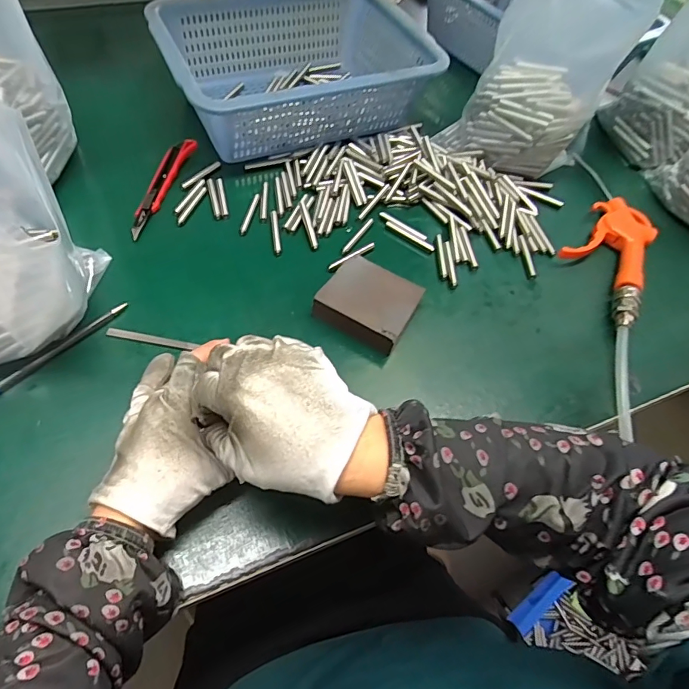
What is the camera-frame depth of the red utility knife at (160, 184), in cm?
49.3
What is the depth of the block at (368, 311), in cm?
41.9
